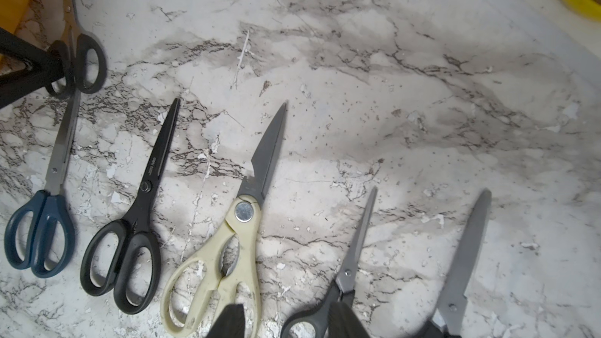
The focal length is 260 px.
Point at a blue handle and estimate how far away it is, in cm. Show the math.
Position in the image: (33, 206)
Edge pixels: (13, 267), (29, 200)
Apparent span = sqrt((29 - 13)^2 + (267 - 200)^2) = 69 px
Physical span: about 5.9 cm
Depth = focal length * physical span / apparent span = 260 * 5.9 / 69 = 22.2 cm
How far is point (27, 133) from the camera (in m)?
0.24
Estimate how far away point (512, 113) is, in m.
0.18
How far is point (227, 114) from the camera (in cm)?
21.4
